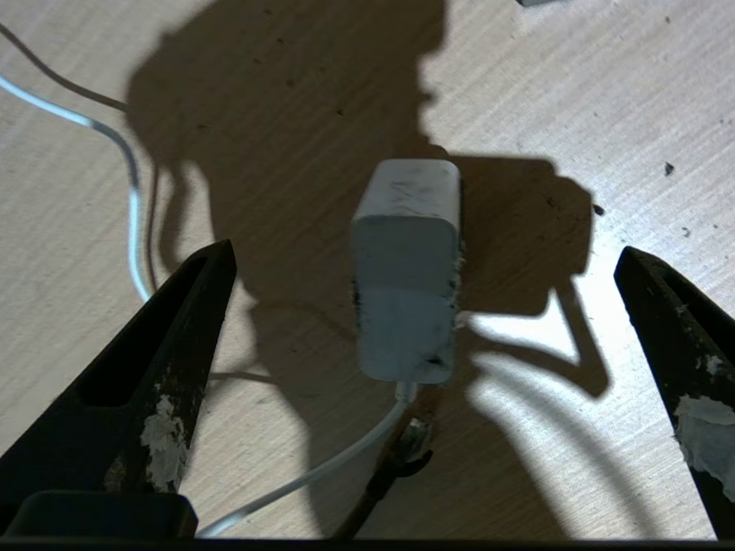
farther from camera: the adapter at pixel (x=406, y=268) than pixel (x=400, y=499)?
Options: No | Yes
No
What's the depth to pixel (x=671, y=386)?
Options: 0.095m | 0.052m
0.095m
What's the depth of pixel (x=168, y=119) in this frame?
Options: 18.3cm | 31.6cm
18.3cm
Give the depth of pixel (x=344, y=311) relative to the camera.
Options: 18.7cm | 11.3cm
18.7cm
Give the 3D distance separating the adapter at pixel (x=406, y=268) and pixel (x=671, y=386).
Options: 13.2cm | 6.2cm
6.2cm
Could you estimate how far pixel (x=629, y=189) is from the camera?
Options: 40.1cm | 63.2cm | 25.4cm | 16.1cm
16.1cm
